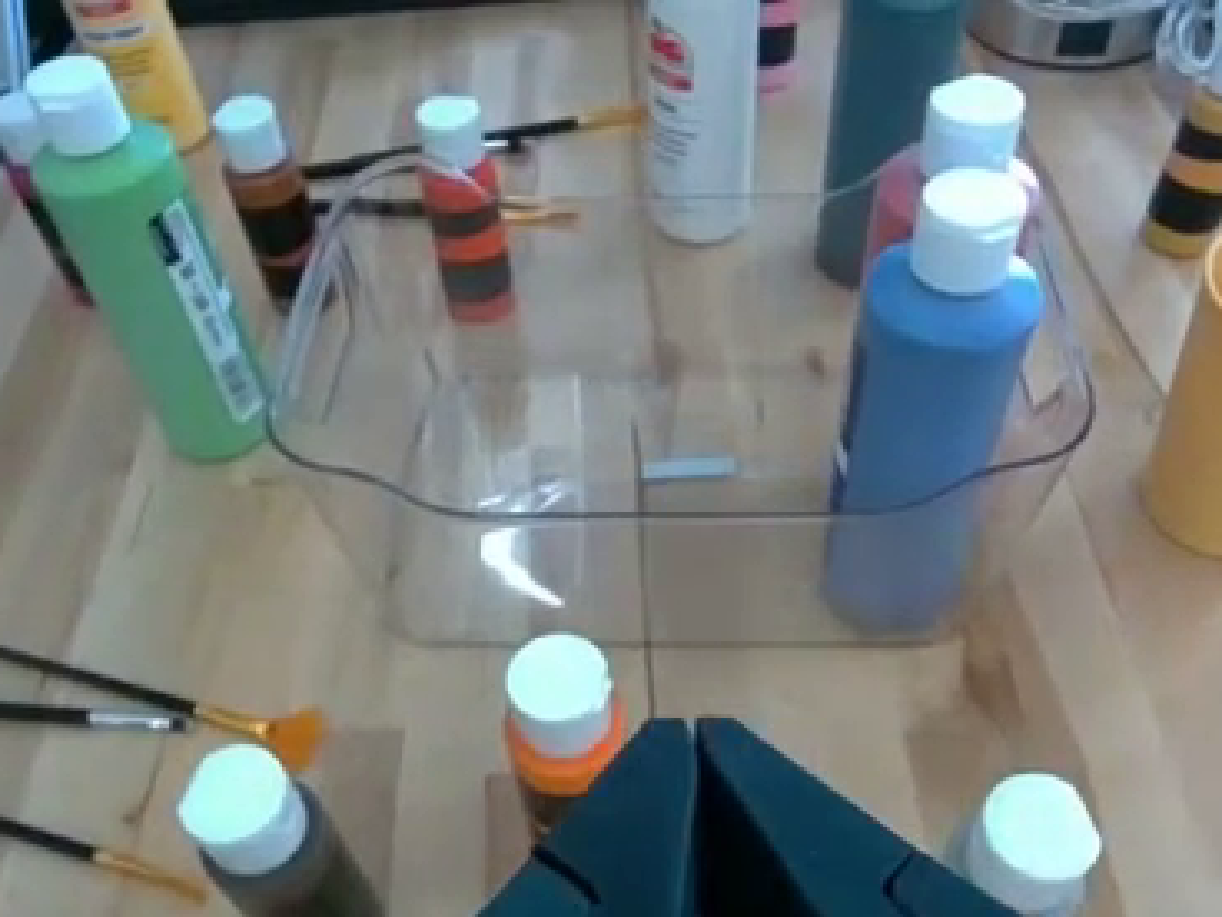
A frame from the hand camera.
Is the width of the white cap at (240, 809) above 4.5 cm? No.
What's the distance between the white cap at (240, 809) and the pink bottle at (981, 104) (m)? 0.277 m.
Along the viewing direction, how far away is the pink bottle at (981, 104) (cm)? 30.4 cm.
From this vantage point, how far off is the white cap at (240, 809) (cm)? 26.2 cm.
